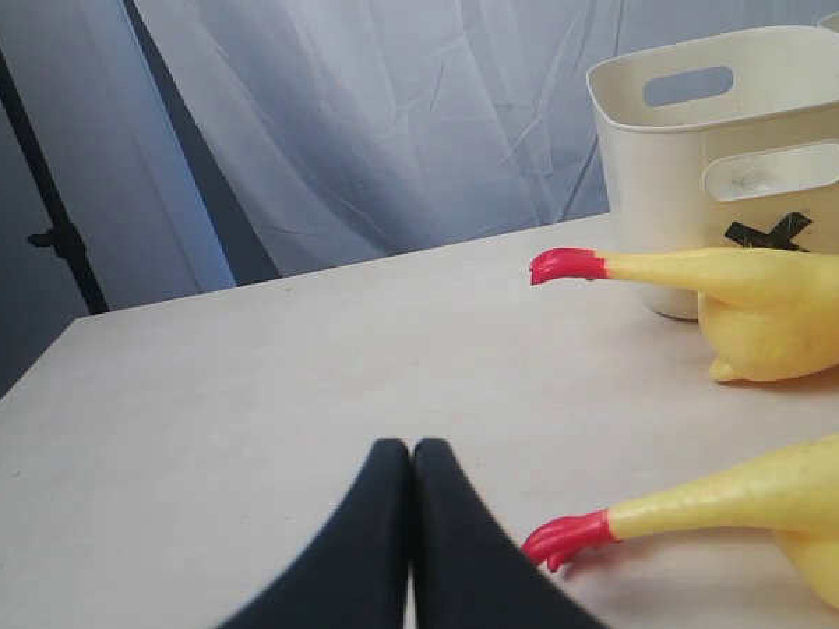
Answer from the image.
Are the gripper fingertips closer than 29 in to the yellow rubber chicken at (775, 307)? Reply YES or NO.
YES
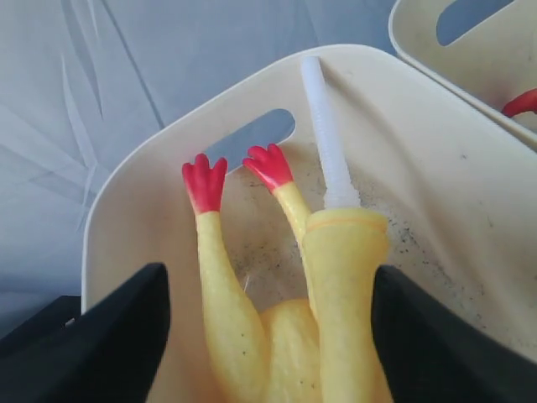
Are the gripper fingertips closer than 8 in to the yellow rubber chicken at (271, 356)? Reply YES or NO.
YES
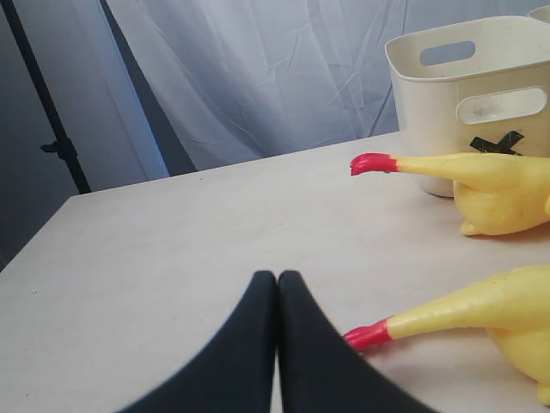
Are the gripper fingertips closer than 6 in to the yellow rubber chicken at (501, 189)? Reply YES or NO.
NO
